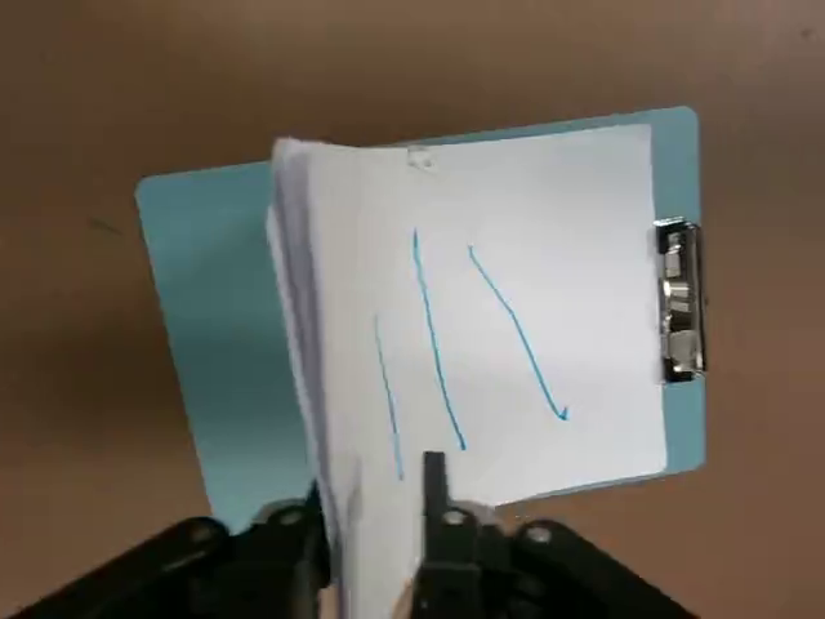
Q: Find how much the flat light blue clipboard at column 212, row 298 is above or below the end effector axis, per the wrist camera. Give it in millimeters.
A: 45 up
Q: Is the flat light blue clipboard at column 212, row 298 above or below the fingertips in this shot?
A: above
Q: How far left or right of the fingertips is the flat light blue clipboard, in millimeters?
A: 105 left
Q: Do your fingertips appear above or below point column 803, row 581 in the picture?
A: above
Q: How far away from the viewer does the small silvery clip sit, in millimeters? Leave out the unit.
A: 298
